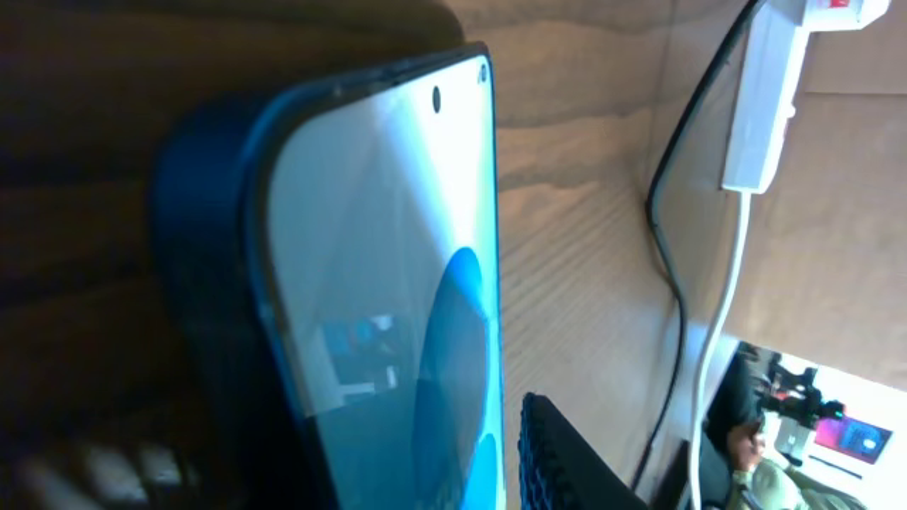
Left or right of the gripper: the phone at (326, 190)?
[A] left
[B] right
[A]
